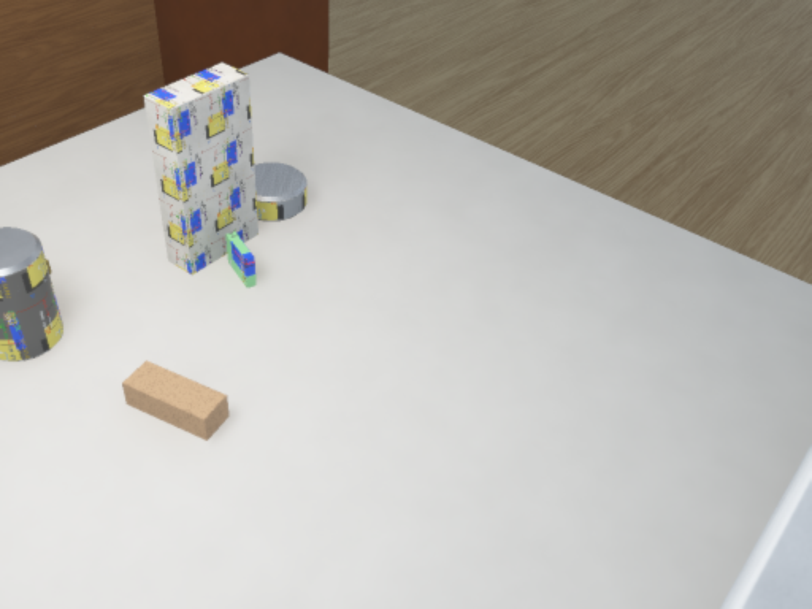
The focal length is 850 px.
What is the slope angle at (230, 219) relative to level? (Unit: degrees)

90 degrees

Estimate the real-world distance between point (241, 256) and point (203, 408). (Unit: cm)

21 cm

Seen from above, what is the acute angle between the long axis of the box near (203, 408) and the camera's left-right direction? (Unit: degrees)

26 degrees

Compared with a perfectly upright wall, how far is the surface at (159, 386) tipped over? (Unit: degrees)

90 degrees

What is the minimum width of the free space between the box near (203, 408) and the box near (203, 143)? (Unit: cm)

16 cm

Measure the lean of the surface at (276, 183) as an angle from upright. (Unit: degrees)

90 degrees

